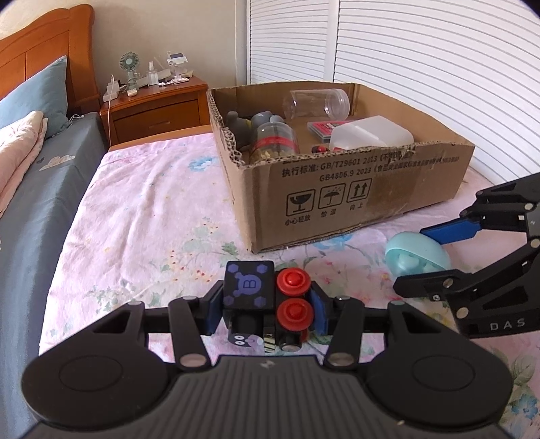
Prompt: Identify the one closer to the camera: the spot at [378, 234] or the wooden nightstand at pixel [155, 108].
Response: spot at [378, 234]

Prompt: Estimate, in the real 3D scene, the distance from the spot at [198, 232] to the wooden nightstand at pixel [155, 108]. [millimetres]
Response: 927

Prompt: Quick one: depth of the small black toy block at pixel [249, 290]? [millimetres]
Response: 131

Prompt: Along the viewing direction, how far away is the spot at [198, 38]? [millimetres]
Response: 1057

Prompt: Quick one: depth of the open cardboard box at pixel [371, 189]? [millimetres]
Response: 180

